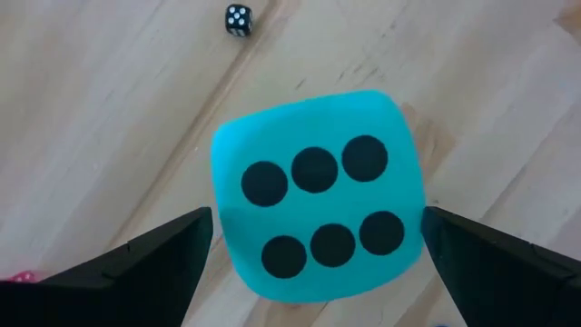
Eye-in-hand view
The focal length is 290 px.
camera to the surface at (209, 15) distance pls
I need it in metres. 0.178m
how far away is the surface at (172, 186) from the camera in this shot
I need it in metres. 0.189m
What distance is the surface at (500, 209) from the camera at? I need it in metres. 0.190m
Estimate depth: the surface at (111, 133). I need it in metres. 0.186m
Need depth of the surface at (140, 92) from the camera. I need it in metres. 0.183m
The surface at (365, 119) — depth? I need it in metres. 0.106m
Estimate the camera's range to the surface at (454, 183). I need it in metres. 0.188m
